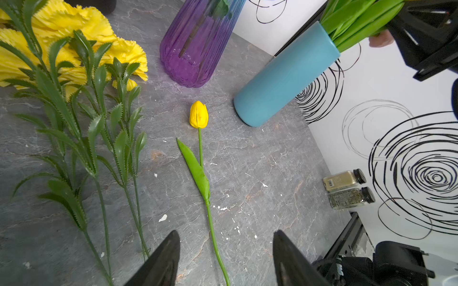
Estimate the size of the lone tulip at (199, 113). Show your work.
Real span ≈ 4.4 cm
Edge pixels: (198, 128), (200, 102)
Apparent span = √((200 − 198)² + (128 − 102)²) = 26 px
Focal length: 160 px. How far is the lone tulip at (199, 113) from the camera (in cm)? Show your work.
Distance = focal length × real span / apparent span = 160 × 4.4 / 26 = 27.1 cm
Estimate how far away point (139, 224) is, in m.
0.185
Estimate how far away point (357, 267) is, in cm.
35.7
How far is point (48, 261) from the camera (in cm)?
14.0
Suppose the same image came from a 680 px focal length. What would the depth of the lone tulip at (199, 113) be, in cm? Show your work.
Distance = focal length × real span / apparent span = 680 × 4.4 / 26 = 115.1 cm
